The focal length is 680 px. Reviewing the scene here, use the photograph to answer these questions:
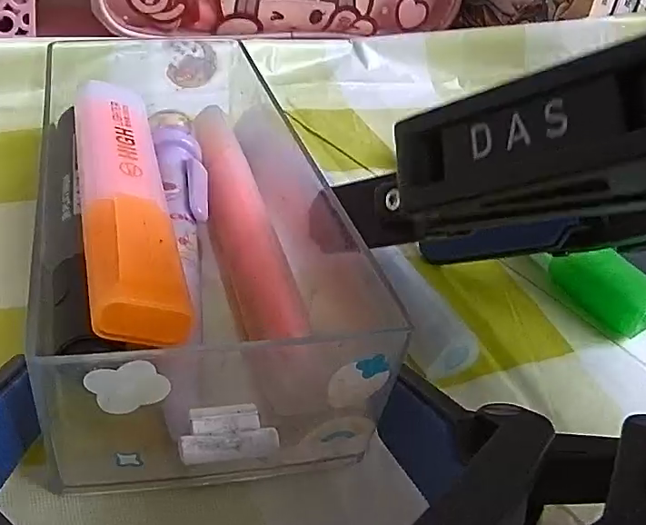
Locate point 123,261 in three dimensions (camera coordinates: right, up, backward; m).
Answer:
(-0.044, 0.000, -0.147)

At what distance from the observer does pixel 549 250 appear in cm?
19.1

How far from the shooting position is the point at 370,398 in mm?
136

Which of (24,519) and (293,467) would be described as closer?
(24,519)

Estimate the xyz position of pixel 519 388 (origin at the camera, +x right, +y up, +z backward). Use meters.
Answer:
(0.056, -0.036, -0.185)

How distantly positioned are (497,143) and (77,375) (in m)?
0.084

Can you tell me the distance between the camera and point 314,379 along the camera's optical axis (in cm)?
12.7

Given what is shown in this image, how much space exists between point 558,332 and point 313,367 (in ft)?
0.370

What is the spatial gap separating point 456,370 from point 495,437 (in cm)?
9.4

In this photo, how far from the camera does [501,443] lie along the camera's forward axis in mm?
92

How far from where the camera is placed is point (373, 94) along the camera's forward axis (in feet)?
1.074

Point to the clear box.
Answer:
[220, 394]

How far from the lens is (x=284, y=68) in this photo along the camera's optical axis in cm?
31.9

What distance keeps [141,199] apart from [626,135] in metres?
0.119

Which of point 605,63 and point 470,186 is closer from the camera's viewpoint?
point 605,63

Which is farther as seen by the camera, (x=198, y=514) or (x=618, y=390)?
(x=618, y=390)

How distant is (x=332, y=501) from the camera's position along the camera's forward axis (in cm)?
14.8

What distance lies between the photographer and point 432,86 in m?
0.348
